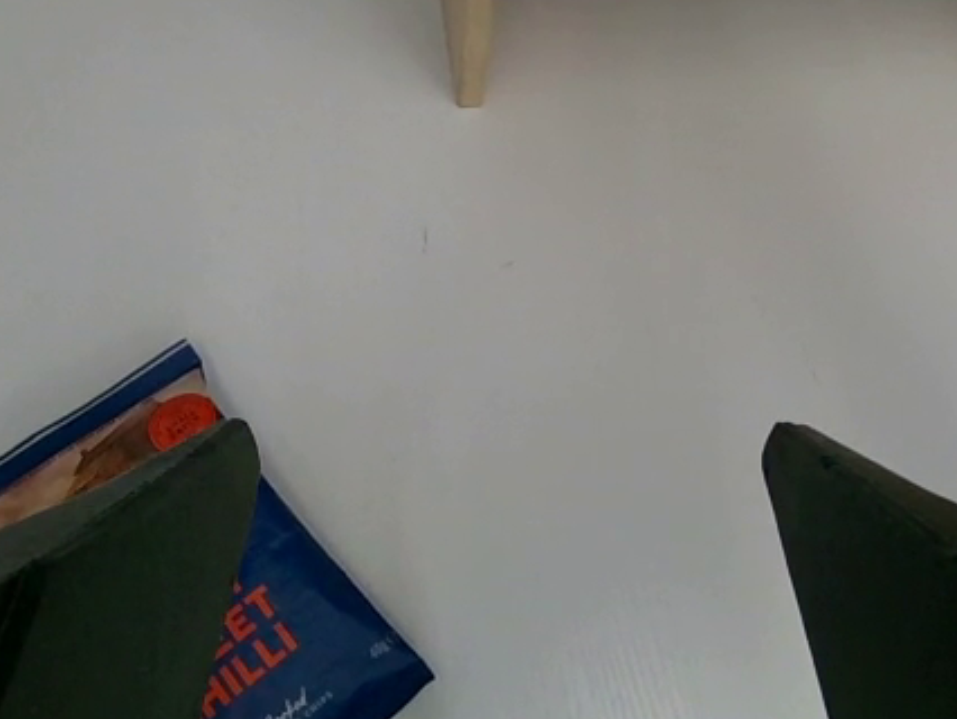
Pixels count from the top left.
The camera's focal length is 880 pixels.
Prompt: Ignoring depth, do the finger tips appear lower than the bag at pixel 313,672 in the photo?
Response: no

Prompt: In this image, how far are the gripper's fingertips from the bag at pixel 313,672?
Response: 0.255 metres

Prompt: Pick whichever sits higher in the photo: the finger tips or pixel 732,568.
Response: the finger tips

